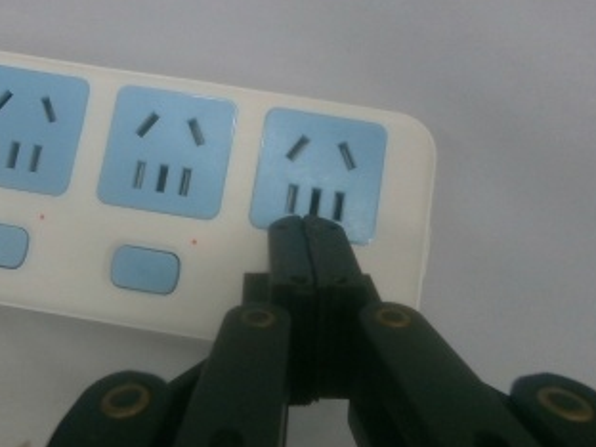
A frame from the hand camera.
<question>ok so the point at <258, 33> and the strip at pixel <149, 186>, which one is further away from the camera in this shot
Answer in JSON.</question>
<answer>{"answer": "point at <258, 33>"}</answer>
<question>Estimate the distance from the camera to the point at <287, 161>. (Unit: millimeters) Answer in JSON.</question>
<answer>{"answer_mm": 114}</answer>
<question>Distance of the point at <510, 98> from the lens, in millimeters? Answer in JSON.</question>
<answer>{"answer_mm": 153}</answer>
